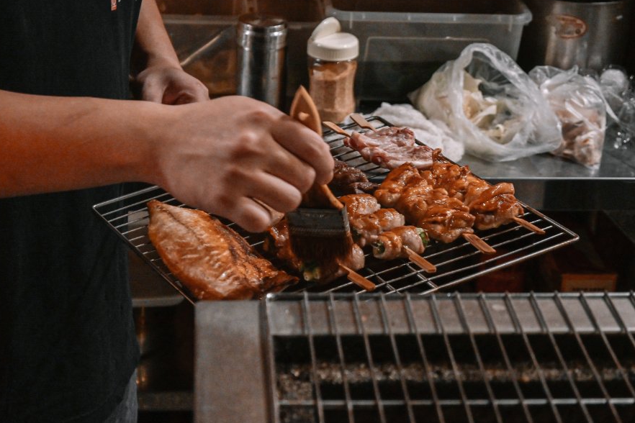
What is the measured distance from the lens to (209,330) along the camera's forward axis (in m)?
0.97

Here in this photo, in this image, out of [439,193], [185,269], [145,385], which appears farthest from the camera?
[145,385]

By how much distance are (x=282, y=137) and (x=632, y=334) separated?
59 centimetres

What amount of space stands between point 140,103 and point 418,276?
2.62ft

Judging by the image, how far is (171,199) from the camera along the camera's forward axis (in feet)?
6.87

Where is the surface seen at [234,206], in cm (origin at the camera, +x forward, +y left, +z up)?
(129, 14, 1)

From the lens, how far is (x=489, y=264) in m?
3.09

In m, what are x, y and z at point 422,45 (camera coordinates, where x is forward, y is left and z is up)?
(3.17, -0.42, 0.66)

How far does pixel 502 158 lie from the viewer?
2.93 metres

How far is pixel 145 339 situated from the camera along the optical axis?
10.5 ft

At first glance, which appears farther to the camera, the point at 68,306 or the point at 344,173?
the point at 344,173

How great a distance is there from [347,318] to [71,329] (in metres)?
1.06

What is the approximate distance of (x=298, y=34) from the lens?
10.4 ft

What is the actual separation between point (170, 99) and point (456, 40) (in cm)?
159

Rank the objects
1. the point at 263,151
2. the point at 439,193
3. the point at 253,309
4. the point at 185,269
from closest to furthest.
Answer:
1. the point at 253,309
2. the point at 263,151
3. the point at 185,269
4. the point at 439,193

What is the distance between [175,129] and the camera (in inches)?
49.4

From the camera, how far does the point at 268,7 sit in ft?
11.4

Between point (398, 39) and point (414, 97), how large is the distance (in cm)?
24

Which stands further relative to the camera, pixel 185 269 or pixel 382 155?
pixel 382 155

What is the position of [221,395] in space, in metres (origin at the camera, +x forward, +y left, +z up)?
(0.88, 0.11, -0.20)

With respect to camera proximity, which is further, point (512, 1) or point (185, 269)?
point (512, 1)

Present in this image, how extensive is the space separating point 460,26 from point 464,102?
0.32 m

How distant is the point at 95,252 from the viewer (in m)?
1.87
